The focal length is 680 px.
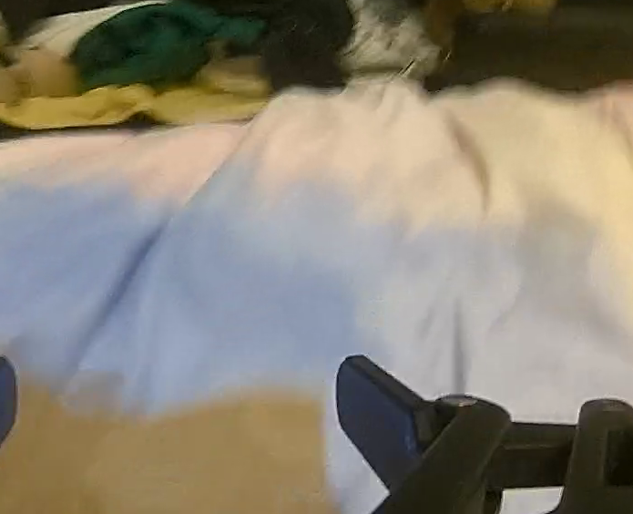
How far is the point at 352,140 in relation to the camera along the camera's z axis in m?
0.43

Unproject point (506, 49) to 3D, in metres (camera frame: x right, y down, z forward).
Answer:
(0.274, -0.281, 0.898)

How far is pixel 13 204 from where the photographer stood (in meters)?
0.34

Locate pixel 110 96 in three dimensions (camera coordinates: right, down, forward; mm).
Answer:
(-297, -237, 946)

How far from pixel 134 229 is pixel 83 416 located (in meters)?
0.12

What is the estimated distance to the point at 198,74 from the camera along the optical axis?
102.2 centimetres

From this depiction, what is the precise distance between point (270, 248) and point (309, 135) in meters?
0.11

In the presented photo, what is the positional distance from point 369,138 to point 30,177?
21.1 centimetres

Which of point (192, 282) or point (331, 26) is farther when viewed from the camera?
point (331, 26)

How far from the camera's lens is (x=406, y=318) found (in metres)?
0.32

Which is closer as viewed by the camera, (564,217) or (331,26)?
(564,217)

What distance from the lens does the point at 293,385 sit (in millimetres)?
276

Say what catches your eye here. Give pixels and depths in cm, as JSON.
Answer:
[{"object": "bed cover", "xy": [256, 262], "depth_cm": 33.3}]

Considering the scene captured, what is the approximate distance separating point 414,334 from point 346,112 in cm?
19.9

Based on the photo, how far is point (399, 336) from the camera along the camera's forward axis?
0.31m

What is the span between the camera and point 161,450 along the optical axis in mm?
242

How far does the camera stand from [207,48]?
101.1cm

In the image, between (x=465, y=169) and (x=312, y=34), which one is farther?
(x=312, y=34)
